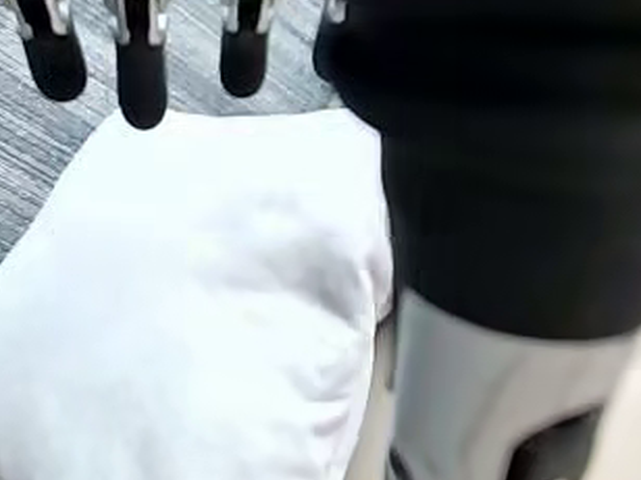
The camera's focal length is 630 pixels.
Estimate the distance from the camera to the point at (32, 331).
Somewhere near 40.5 centimeters.
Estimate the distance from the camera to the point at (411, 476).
Somewhere near 8.7 centimeters.
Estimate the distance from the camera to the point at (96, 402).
Somewhere near 35.5 centimeters.
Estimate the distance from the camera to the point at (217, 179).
Somewhere near 41.4 centimeters.
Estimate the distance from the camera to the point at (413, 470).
Somewhere near 8.6 centimeters.
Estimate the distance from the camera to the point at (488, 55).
Somewhere near 5.6 centimeters.
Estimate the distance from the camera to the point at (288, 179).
39.4 centimeters from the camera.
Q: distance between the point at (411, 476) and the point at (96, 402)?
Around 31.0 centimeters.
